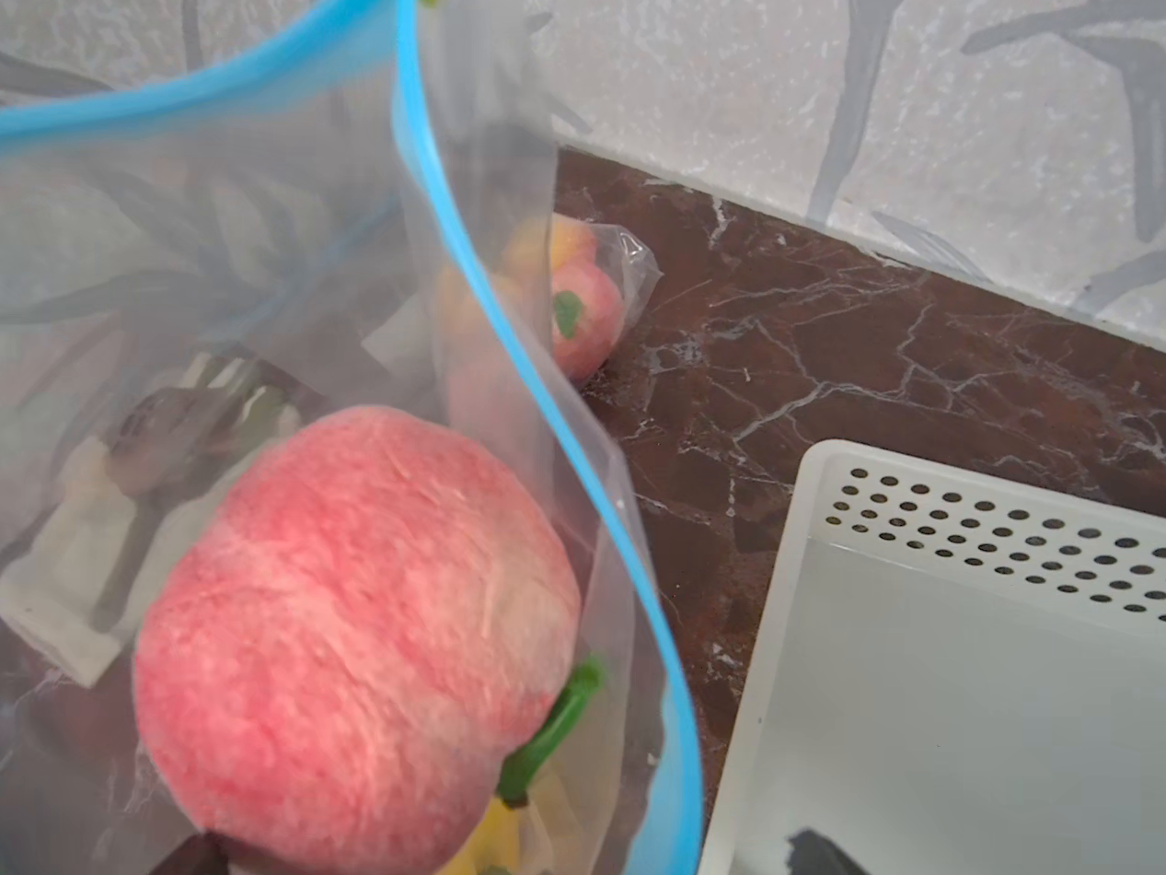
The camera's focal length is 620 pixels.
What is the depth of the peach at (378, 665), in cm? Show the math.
Real span ≈ 6.1 cm
Edge pixels: (192, 548), (512, 750)
Span in the image = √((512 - 192)² + (750 - 548)²) = 378 px
Distance from the camera = focal length · real span / span in the image = 620 · 6.1 / 378 = 10.0 cm
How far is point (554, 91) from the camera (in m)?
0.64
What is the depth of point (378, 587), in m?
0.10
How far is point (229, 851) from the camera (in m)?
0.09
